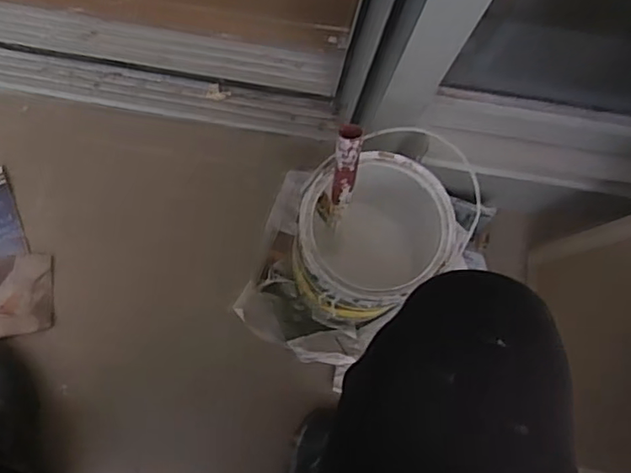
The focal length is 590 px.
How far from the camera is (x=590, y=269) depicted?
0.786 metres

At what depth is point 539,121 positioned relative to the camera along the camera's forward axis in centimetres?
80.8

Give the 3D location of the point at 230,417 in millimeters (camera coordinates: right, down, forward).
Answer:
(-127, 270, 854)

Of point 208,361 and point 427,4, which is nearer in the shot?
point 427,4

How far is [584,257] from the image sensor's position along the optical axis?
0.800 metres

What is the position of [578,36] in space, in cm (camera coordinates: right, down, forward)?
(38.3, -29.3, 94.5)

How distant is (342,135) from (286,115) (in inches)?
12.16

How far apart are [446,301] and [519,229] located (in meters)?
0.501

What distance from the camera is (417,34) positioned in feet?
1.922

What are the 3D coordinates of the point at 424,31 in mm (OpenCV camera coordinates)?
(98, -189, 576)

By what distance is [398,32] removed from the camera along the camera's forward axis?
617 millimetres

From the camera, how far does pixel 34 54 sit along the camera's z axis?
874 millimetres

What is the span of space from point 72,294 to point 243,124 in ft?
1.166

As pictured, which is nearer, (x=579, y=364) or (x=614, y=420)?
(x=614, y=420)

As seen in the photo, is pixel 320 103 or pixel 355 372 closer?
pixel 355 372

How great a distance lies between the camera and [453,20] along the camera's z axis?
0.553 m

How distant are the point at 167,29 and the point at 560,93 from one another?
617 mm

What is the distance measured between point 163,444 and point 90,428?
10.3 cm

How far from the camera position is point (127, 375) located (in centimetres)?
80.7

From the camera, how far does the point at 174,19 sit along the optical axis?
889 mm

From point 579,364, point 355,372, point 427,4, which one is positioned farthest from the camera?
point 579,364

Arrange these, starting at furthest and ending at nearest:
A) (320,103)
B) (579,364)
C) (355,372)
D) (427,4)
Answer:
(320,103) → (579,364) → (427,4) → (355,372)

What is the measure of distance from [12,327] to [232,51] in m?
0.513
